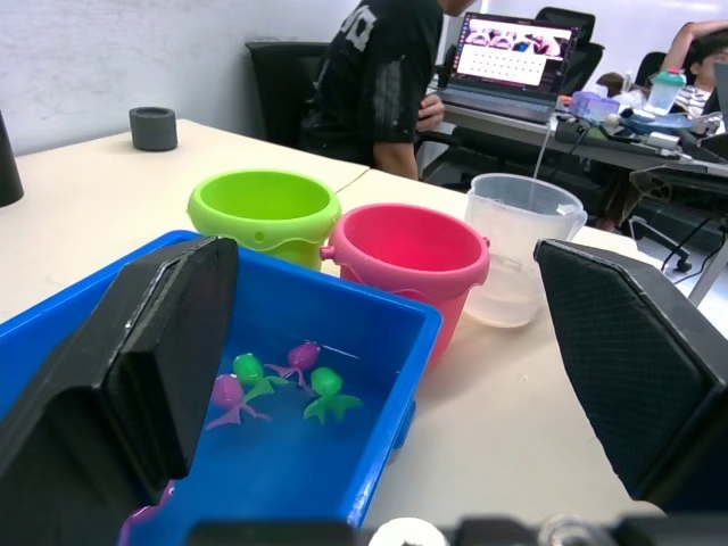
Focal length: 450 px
(1) Check whether the camera can see a person. True or false?
Solution: true
(2) How far is pixel (108,61) from where the picture was taken (centimetres)? Answer in a sentence.
Solution: Pixel (108,61) sits about 71.9 cm away.
(3) farther from camera: pixel (309,218) than pixel (269,67)? True or false?
Solution: false
(4) So how far away from us is the fish at (304,356) in this picture (centimetres)? Tell me briefly.
Solution: About 30.4 cm from the camera.
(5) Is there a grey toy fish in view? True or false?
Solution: false
